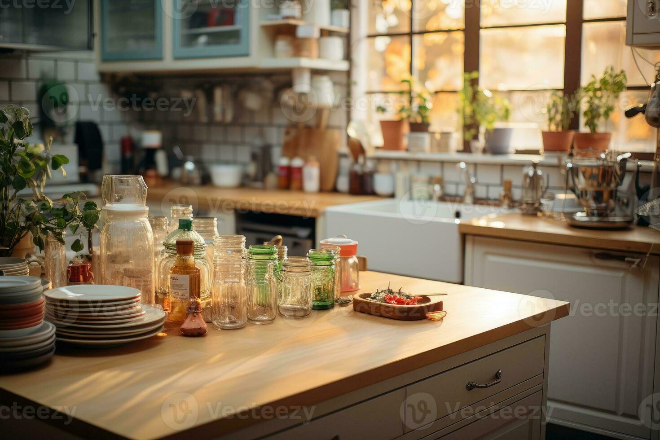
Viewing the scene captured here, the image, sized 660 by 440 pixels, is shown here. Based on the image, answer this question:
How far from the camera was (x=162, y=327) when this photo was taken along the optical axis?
1.51 m

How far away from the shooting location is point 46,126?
4488mm

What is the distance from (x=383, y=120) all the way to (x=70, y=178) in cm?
193

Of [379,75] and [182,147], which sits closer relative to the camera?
[379,75]

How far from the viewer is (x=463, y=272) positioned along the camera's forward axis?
3.16 m

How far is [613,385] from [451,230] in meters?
0.89

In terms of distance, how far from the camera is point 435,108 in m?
4.09

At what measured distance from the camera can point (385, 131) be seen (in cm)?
415

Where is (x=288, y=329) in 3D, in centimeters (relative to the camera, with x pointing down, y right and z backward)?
(24, -9, -161)

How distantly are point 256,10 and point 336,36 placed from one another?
52cm

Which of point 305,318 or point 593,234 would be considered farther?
point 593,234

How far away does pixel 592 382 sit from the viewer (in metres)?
2.85

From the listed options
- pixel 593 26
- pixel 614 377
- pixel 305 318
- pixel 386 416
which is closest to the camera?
pixel 386 416

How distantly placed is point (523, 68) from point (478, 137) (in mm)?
423

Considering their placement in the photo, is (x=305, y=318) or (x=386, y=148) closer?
(x=305, y=318)

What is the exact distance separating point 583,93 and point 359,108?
53.5 inches

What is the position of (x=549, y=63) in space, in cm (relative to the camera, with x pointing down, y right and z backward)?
(-79, 111, -366)

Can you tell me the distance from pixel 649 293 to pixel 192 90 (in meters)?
3.22

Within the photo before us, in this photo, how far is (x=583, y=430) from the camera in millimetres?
2863

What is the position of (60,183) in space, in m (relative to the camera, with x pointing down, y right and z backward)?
(-0.22, -1.61, -4.32)

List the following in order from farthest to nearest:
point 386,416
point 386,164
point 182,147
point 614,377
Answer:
point 182,147
point 386,164
point 614,377
point 386,416

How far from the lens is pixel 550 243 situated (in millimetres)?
2895

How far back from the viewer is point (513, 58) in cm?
378
